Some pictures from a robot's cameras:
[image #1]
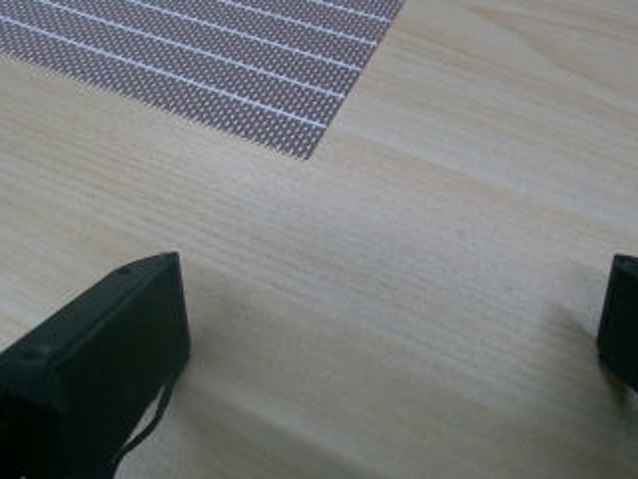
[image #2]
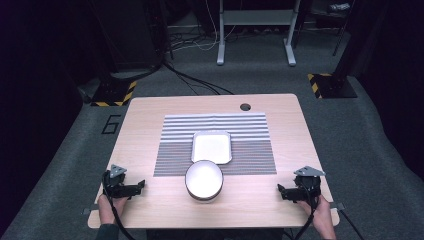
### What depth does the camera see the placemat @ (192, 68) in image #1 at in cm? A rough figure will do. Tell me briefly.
Maybe 14 cm.

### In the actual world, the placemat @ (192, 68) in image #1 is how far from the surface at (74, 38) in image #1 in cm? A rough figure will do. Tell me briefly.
Estimated: 4 cm.

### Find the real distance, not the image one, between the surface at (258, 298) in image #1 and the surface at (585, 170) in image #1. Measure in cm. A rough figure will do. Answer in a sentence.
I'd say 9 cm.

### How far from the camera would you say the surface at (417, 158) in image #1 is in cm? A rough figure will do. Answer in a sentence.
I'd estimate 12 cm.

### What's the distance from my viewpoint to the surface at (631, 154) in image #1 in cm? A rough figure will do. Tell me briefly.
Estimated at 11 cm.

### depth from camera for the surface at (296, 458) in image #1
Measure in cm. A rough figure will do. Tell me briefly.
9 cm, roughly.

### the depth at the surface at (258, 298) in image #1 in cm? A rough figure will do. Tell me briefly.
Close to 10 cm.

